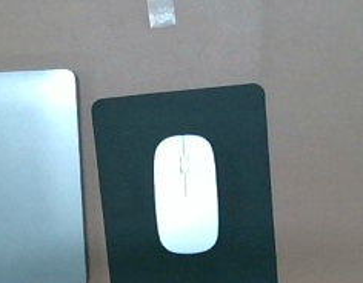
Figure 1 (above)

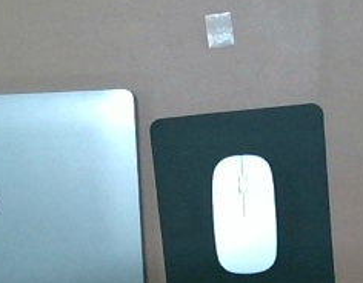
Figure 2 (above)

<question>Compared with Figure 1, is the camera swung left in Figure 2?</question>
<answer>yes</answer>
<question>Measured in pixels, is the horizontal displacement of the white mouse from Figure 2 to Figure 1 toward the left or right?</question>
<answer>left</answer>
